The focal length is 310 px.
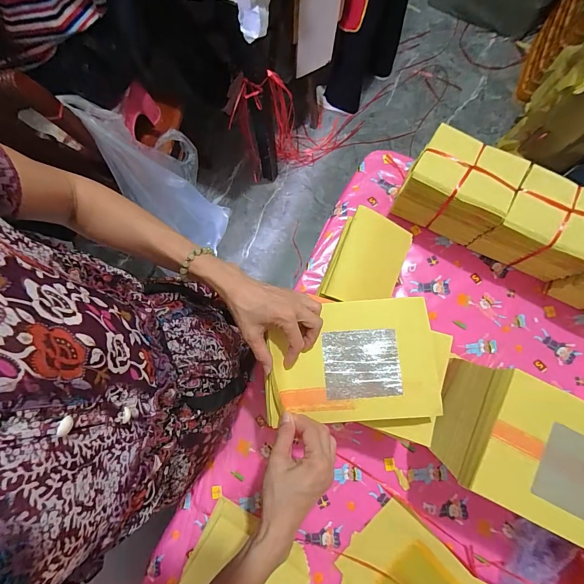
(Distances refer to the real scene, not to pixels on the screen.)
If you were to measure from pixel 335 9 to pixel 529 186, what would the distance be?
37.04 inches

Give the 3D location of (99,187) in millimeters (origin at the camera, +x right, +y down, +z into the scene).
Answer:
(-230, -125, 371)

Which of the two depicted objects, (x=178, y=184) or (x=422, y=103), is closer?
(x=178, y=184)

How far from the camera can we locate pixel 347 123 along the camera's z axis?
5.064 ft

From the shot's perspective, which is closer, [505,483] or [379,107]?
[505,483]

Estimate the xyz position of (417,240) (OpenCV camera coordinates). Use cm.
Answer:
(25.8, -10.6, 65.5)

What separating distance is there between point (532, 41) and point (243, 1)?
5.010 feet

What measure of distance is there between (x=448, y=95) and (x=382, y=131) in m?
0.349

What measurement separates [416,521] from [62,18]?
4.084ft

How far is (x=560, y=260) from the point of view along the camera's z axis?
0.554m

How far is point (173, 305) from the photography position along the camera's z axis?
17.20 inches

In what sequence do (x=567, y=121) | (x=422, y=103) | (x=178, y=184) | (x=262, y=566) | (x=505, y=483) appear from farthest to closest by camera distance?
(x=422, y=103), (x=567, y=121), (x=178, y=184), (x=505, y=483), (x=262, y=566)

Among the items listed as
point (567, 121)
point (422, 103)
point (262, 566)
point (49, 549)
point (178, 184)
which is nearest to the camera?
point (49, 549)

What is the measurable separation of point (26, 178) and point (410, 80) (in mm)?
1753

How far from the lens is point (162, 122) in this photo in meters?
1.118

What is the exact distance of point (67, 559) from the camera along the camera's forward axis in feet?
0.619

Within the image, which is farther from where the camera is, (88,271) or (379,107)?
(379,107)

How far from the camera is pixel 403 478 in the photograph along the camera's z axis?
0.550 metres

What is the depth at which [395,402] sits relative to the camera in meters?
0.422

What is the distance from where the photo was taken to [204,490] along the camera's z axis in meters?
0.546

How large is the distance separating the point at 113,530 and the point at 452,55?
2099mm

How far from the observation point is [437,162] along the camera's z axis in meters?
0.547

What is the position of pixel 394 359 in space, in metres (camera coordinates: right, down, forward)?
(0.140, 0.093, 0.432)
